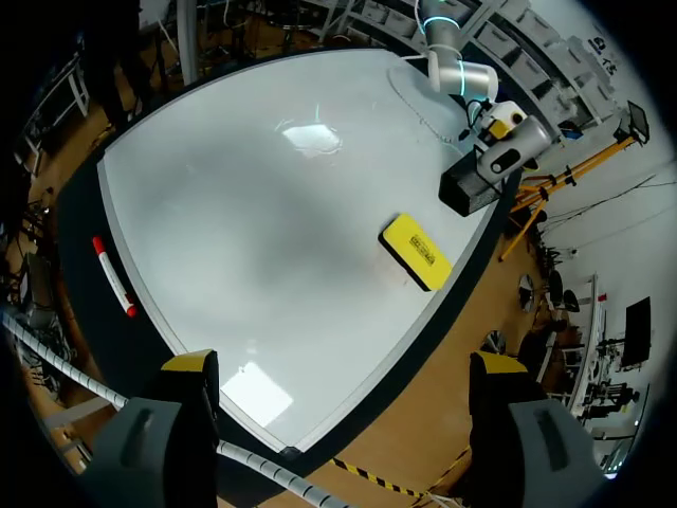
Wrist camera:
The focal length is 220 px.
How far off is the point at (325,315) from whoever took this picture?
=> The distance from the camera to the point at (325,315) is 25.3 cm.
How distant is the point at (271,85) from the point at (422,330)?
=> Between the point at (422,330) and the point at (271,85), the distance is 50.5 cm.
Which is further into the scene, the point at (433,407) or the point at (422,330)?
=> Of the point at (433,407) and the point at (422,330), the more remote from the camera is the point at (433,407).
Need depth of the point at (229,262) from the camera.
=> Judging by eye, the point at (229,262) is 23.3 cm from the camera.
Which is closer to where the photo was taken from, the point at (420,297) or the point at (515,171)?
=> Of the point at (420,297) and the point at (515,171), nearest the camera position is the point at (420,297).
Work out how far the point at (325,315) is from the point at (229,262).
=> Measured in 3D, the distance from the point at (325,315) to the point at (229,262) is 12.8 cm.
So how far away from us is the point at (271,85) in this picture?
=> From the viewpoint of this photo, the point at (271,85) is 31.7 cm away.
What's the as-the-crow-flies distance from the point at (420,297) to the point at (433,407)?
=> Going straight from the point at (420,297) to the point at (433,407) covers 123.9 cm.
